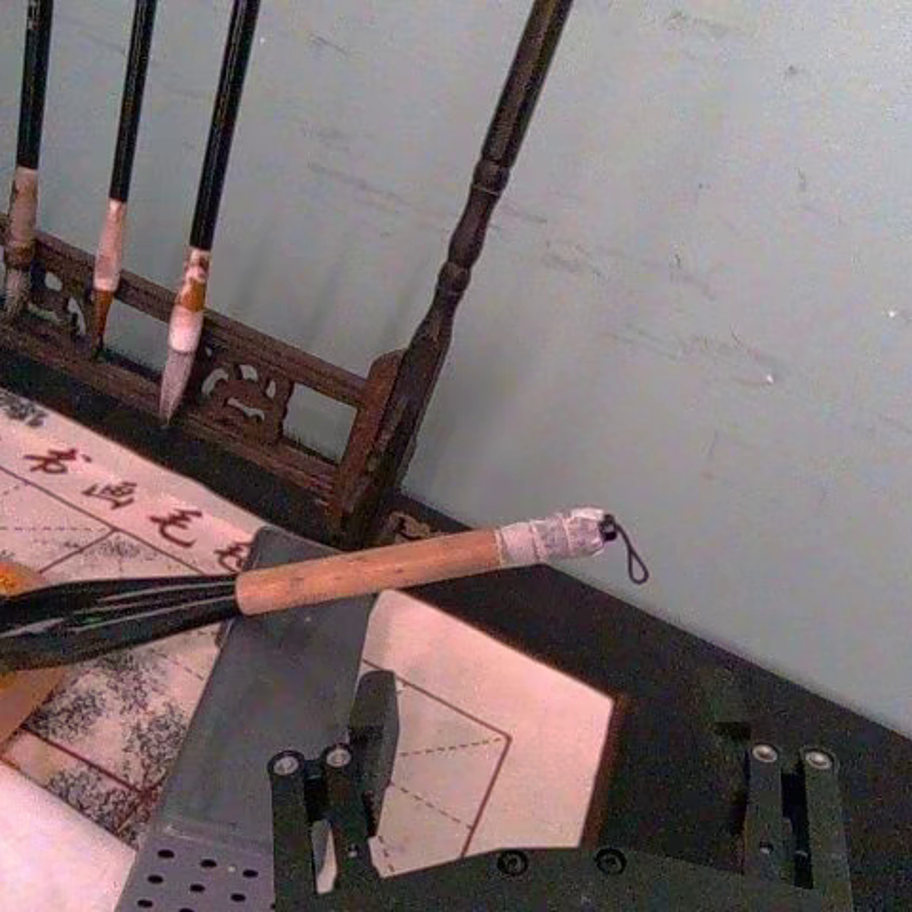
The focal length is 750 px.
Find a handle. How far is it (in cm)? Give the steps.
Position in the image: (569, 532)
Edges: (237, 593), (602, 528)
Size in the image = sqrt((602 - 237)**2 + (593 - 528)**2) = 371 px
True size ~ 11.2 cm
Distance = focal length * true size / size in the image = 750 * 11.2 / 371 = 22.6 cm
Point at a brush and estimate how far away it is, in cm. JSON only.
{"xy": [189, 303], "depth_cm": 30.5}
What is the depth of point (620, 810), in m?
0.304
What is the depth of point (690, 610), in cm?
44.2
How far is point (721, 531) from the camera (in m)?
0.420
